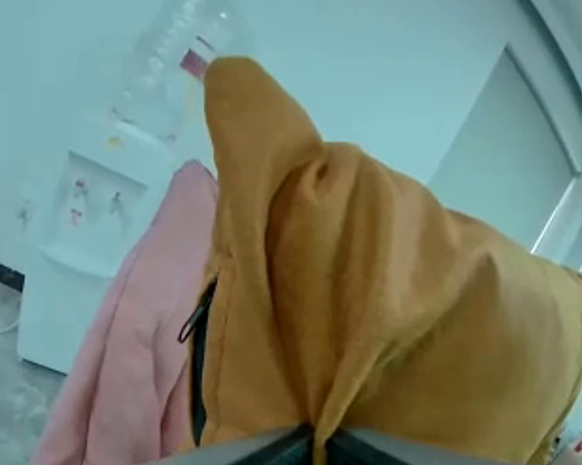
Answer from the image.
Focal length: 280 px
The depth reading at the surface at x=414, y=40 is 4.0 ft.
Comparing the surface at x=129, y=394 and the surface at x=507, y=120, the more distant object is the surface at x=507, y=120.
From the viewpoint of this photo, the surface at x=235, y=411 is 0.3 ft away.
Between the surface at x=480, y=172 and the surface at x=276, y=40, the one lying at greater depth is the surface at x=480, y=172.
